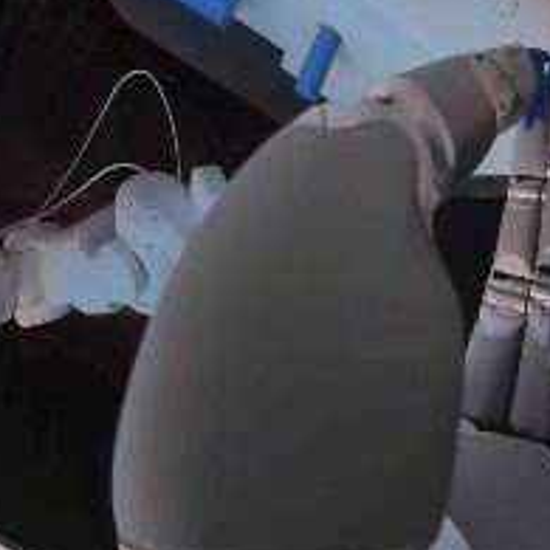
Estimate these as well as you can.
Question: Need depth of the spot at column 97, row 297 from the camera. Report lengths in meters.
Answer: 0.420 meters

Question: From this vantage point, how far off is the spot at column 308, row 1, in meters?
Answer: 0.225 meters

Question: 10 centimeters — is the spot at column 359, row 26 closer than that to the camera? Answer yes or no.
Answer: no

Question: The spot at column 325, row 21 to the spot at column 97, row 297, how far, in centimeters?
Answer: 33.1 centimeters

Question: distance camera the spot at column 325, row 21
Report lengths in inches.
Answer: 9.2 inches

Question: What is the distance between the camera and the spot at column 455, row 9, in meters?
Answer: 0.151 meters

